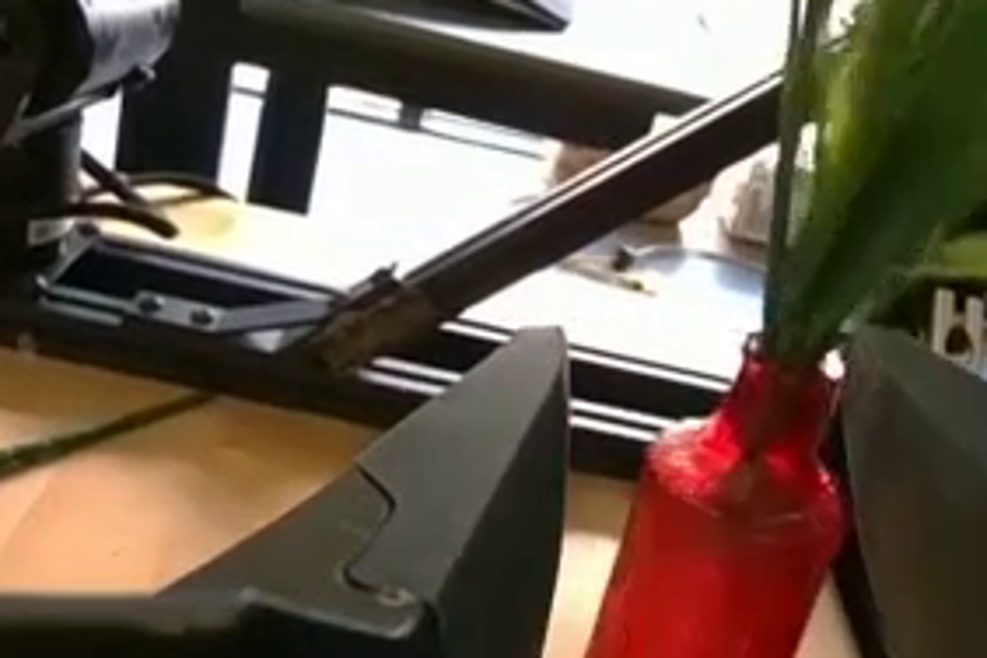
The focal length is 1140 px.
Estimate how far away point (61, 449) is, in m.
0.380
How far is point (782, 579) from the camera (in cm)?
29.3
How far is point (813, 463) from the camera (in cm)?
29.6
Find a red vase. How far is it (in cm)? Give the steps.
Pixel: (705, 579)
Opposite edges: (623, 538), (817, 597)
Size in the image = √((817 - 623)² + (597 - 538)²) = 203 px
Actual size ≈ 5.4 cm
Distance = focal length · actual size / size in the image = 1140 · 5.4 / 203 = 30.3 cm
